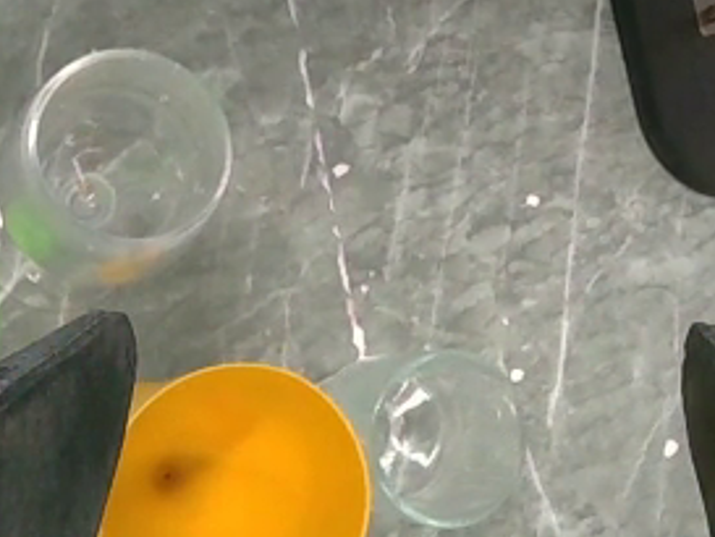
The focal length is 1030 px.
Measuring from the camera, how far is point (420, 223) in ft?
1.73

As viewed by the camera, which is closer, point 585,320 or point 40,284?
point 40,284

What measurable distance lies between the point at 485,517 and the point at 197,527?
0.18 meters

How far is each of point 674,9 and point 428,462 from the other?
298 millimetres

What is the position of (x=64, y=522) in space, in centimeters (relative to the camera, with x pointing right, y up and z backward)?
(-3.7, -3.2, -13.4)

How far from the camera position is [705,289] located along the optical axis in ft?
1.95

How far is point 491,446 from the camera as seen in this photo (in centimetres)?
52.5

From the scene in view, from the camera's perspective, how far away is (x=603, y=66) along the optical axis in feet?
1.91

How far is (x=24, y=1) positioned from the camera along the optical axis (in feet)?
1.52

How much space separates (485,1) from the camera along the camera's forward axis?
556mm

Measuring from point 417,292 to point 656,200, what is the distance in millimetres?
164

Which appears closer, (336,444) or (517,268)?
(336,444)

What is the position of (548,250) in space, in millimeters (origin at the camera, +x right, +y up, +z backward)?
(104, 10, -554)

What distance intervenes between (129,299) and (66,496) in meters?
0.34

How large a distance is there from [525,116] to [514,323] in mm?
114

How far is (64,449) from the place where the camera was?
132 mm

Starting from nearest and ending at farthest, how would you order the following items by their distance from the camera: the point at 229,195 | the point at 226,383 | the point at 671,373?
1. the point at 226,383
2. the point at 229,195
3. the point at 671,373

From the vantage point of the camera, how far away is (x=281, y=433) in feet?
1.19

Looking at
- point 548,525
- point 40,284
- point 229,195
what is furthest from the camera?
point 548,525

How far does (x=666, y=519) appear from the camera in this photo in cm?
56.5

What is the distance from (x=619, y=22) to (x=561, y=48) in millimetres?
44

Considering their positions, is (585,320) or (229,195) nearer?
(229,195)

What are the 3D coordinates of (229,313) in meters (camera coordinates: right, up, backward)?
(-0.059, -0.020, -0.484)
